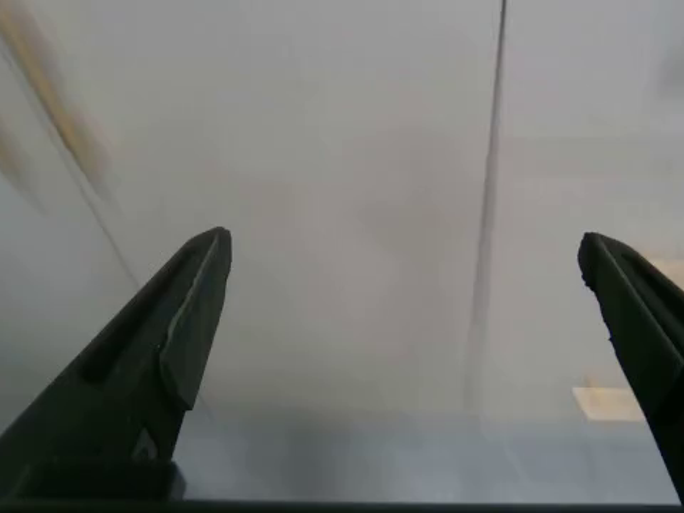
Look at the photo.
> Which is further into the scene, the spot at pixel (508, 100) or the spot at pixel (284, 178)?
the spot at pixel (284, 178)
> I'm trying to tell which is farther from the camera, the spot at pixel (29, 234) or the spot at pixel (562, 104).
the spot at pixel (29, 234)
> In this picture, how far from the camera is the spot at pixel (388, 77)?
roughly 15.3 inches
